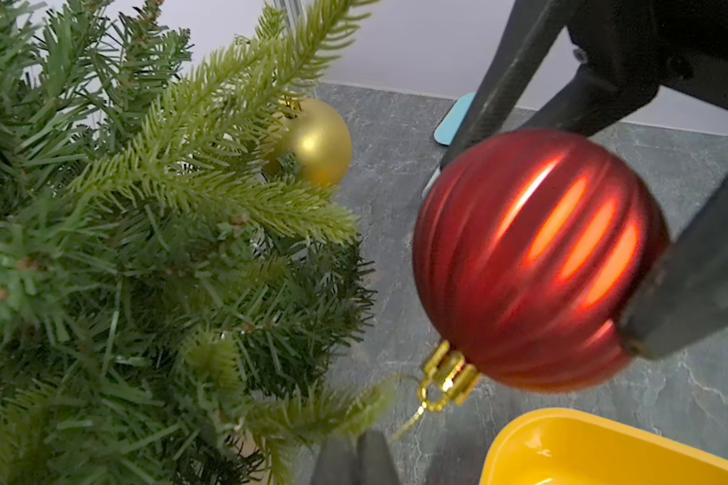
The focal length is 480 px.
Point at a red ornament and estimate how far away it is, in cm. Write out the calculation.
Location: (540, 232)
Opposite edges: (494, 378), (574, 134)
Apparent size = sqrt((574 - 494)**2 + (378 - 134)**2) = 257 px
Physical size ~ 5.0 cm
Distance = focal length * physical size / apparent size = 480 * 5.0 / 257 = 9.3 cm
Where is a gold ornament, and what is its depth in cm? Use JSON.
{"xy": [316, 136], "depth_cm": 28.0}
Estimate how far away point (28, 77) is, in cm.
18.5
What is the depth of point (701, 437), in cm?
32.9
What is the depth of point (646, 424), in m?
0.34
